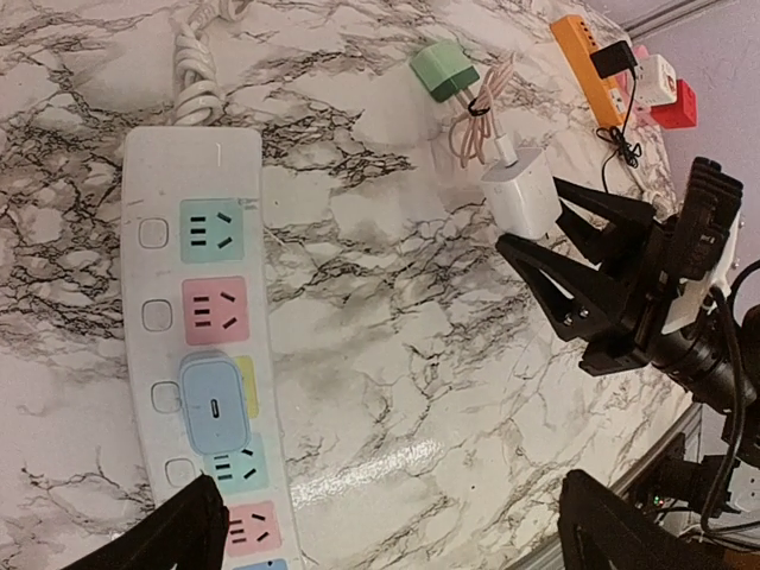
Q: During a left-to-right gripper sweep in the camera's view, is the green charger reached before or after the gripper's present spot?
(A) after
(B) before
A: (A) after
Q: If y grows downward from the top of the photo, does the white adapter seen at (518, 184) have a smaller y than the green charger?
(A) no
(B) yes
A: (A) no
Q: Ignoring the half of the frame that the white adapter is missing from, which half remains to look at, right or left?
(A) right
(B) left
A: (A) right
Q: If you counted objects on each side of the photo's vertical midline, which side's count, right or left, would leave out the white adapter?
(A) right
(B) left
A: (B) left
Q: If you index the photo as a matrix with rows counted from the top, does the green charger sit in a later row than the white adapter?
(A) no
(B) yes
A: (A) no
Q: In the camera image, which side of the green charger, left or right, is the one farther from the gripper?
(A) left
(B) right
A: (B) right
